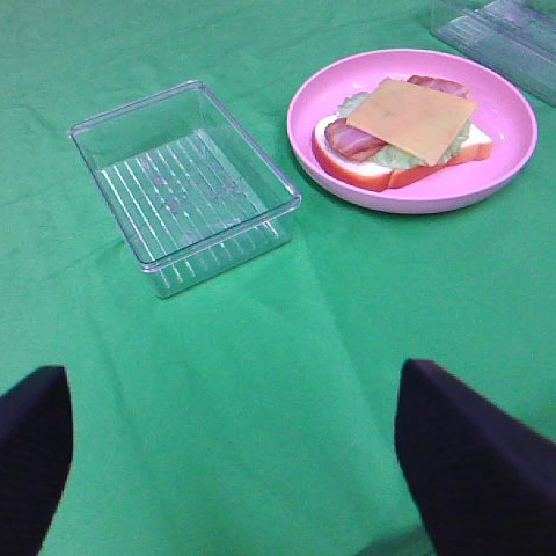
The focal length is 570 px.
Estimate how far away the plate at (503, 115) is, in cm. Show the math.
Real size ≈ 20.7 cm
Edge pixels: (287, 131), (536, 131)
Apparent size = 536 - 287 = 249 px
Distance from the camera = focal length · real size / apparent size = 570 · 20.7 / 249 = 47.4 cm
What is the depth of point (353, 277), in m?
0.439
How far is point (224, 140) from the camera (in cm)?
53.1
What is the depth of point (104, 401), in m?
0.391
